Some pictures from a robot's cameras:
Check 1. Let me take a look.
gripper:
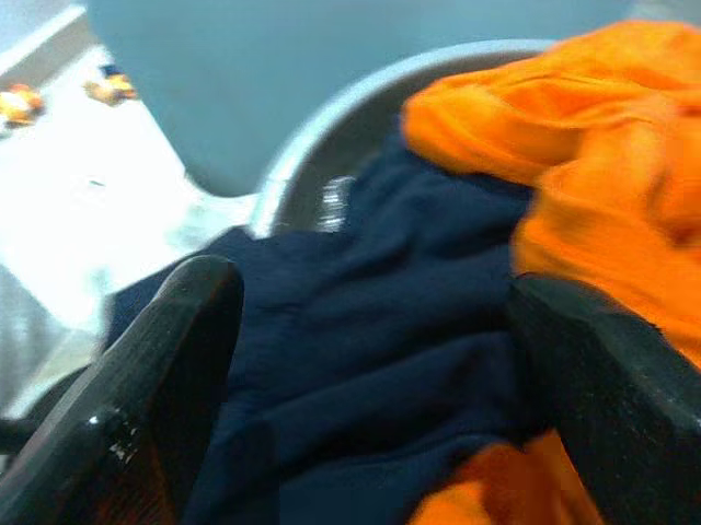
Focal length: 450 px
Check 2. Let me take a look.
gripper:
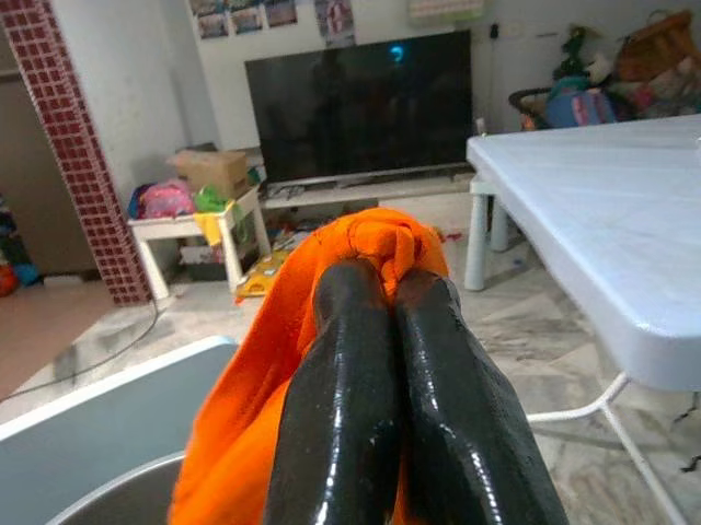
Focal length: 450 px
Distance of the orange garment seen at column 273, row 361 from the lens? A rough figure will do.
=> It's roughly 11 cm from the lens.
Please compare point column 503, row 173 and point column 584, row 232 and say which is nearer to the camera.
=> It's point column 584, row 232.
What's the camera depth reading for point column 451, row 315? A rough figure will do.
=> It's roughly 7 cm from the lens.
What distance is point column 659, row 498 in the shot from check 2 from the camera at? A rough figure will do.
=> Point column 659, row 498 in the shot from check 2 sits about 77 cm away.
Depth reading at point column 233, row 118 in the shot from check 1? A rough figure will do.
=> Looks like 31 cm.
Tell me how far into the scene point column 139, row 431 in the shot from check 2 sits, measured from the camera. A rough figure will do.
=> 45 cm from the camera.
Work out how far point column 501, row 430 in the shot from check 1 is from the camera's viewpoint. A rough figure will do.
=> About 11 cm from the camera.
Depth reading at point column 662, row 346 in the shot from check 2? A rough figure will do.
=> About 27 cm from the camera.
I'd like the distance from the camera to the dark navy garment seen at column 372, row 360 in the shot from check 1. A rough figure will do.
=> The depth is 12 cm.
